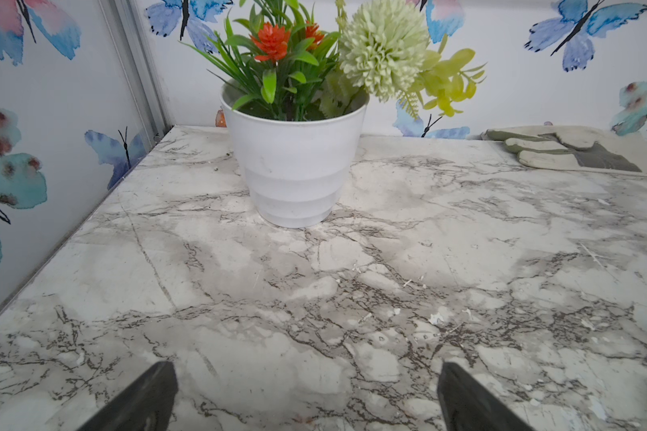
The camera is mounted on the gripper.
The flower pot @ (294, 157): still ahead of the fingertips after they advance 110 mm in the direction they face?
yep
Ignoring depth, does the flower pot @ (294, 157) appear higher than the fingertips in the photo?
yep
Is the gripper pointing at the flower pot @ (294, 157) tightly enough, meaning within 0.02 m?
nope
